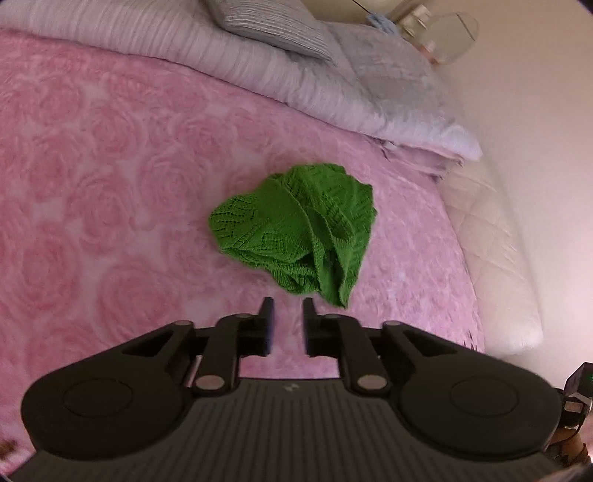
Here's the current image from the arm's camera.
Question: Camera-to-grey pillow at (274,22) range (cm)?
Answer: Approx. 51.5 centimetres

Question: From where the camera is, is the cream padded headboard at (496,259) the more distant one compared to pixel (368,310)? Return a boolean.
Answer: True

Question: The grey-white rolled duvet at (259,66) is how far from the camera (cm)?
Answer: Approx. 53.6 centimetres

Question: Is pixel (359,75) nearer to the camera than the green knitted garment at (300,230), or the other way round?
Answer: The green knitted garment at (300,230)

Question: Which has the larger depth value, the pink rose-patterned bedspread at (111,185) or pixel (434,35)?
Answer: Pixel (434,35)

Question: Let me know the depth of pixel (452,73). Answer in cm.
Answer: Approx. 119.5 centimetres

